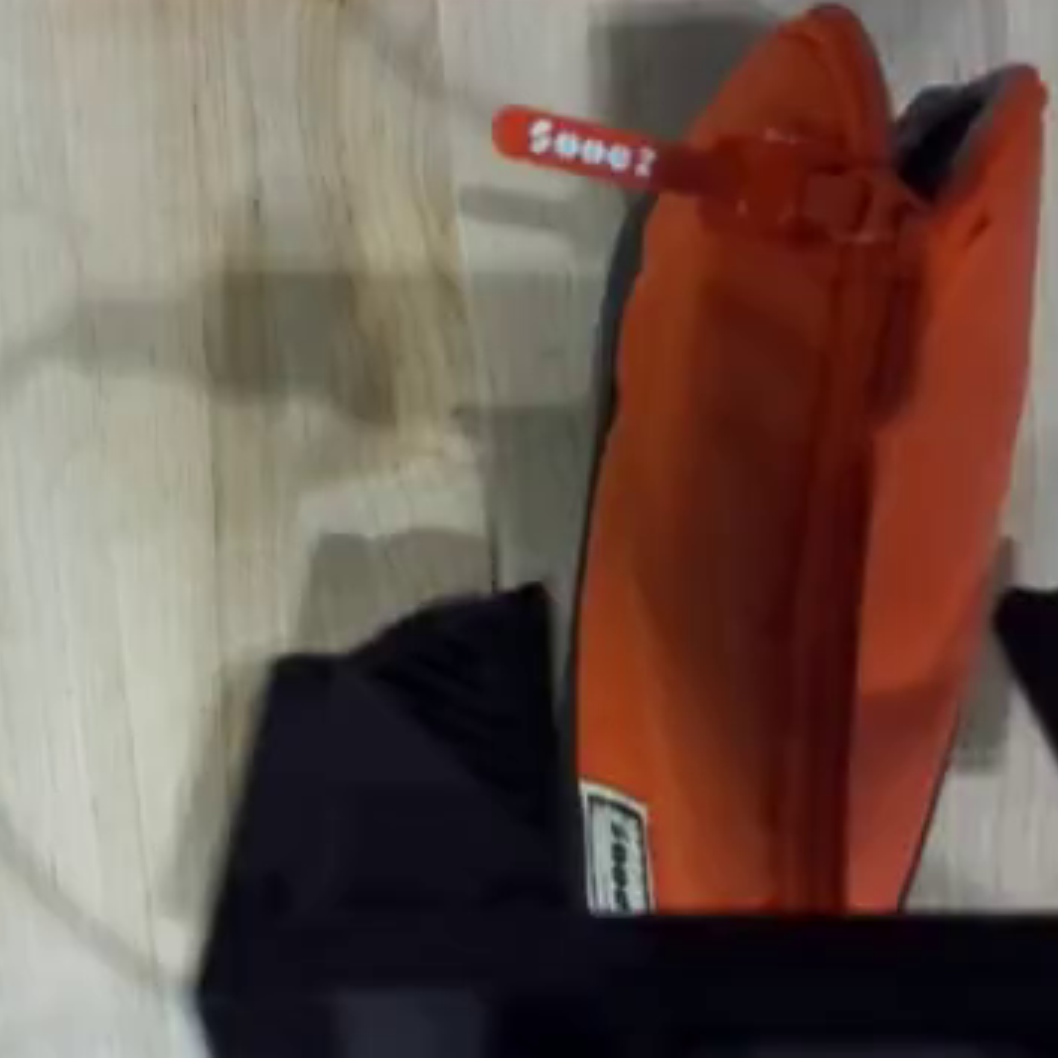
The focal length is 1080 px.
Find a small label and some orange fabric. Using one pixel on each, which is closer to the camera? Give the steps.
Small label: at (615, 815), depth ≈ 21.4 cm
Orange fabric: at (821, 356), depth ≈ 18.4 cm
Comparison: 18.4 < 21.4
Closer: orange fabric
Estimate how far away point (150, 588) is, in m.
0.264
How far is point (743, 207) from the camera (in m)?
0.185
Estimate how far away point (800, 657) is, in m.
0.187
